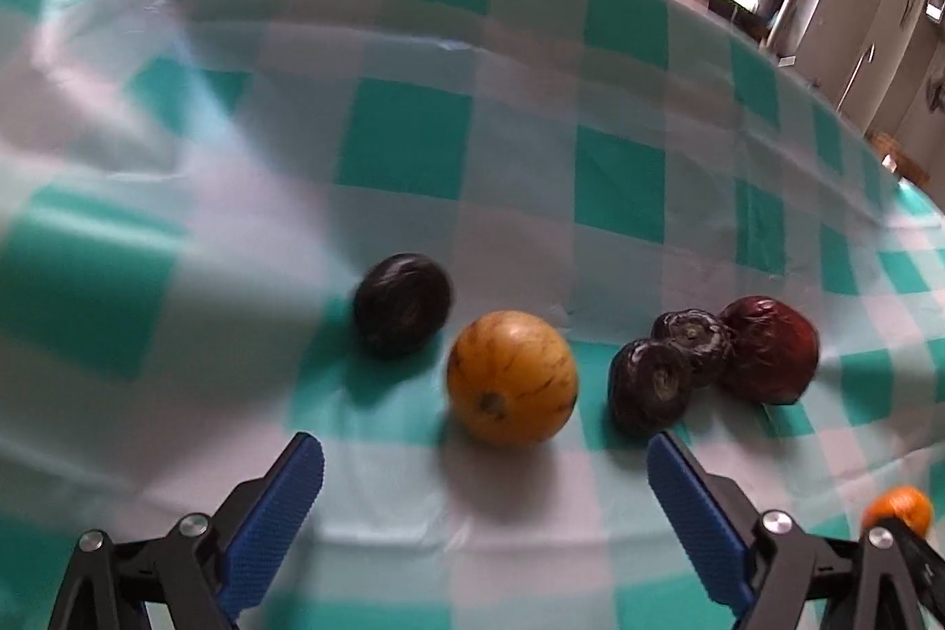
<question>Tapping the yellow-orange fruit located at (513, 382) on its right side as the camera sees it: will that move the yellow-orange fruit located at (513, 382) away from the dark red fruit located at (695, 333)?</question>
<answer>Yes</answer>
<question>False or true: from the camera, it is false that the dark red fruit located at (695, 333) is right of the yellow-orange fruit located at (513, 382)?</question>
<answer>False</answer>
